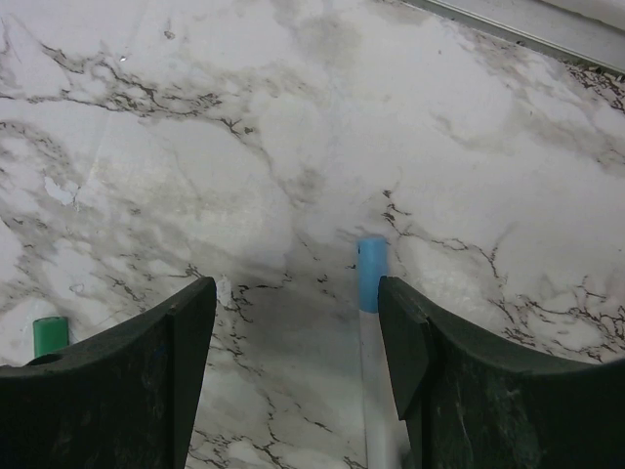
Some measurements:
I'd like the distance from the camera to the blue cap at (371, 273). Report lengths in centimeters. around 16.3 centimetres
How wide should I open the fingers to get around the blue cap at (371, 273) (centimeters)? around 1.2 centimetres
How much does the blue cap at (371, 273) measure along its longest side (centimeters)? around 3.3 centimetres
